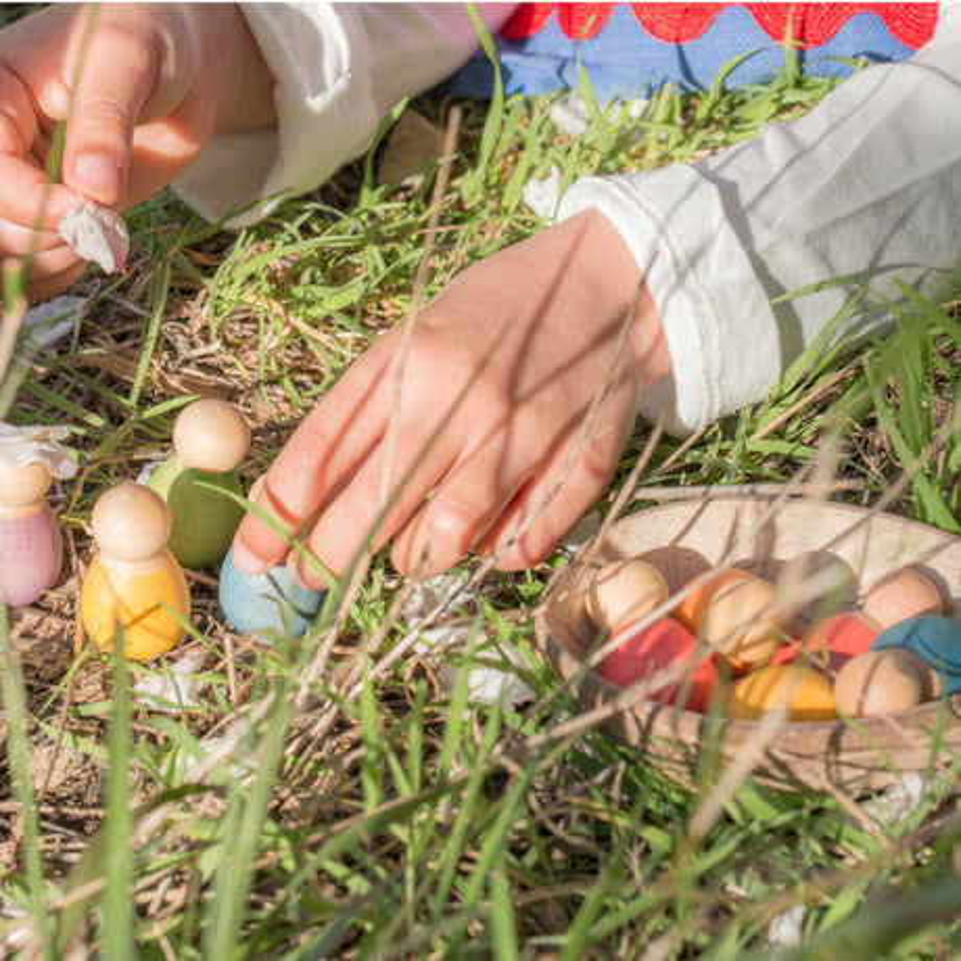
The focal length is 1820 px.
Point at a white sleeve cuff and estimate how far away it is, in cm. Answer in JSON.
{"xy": [692, 291], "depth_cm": 61.1}
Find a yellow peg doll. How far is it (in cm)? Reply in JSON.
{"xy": [134, 575], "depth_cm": 54.9}
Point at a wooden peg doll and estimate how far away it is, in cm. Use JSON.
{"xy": [195, 479], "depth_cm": 57.6}
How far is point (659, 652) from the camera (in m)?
0.503
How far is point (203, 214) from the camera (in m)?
0.738
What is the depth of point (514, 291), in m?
0.595
